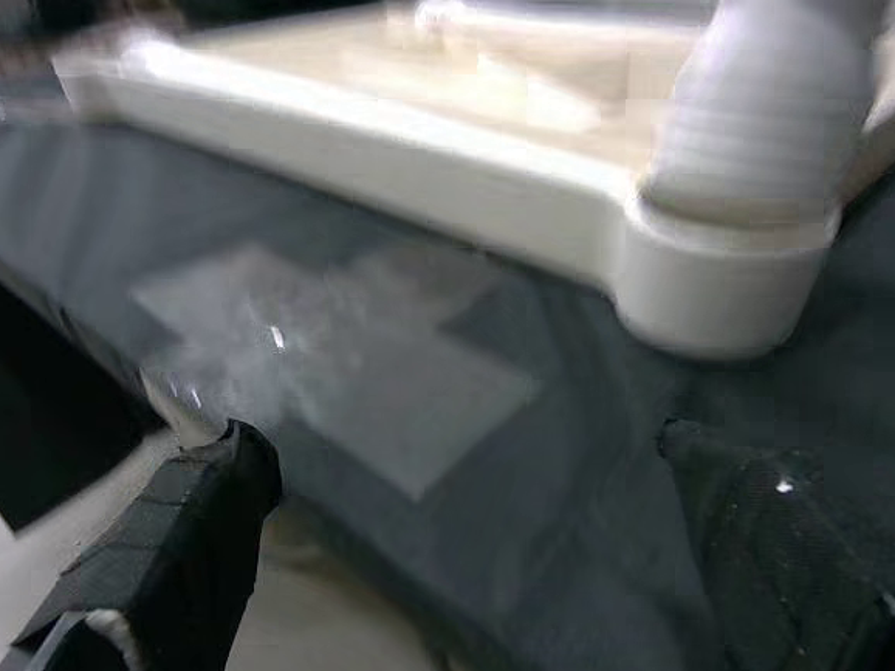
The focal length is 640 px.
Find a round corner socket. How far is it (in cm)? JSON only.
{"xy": [714, 293], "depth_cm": 17.1}
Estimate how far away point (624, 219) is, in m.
0.194
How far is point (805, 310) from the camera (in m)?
0.205
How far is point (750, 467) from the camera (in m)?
0.081
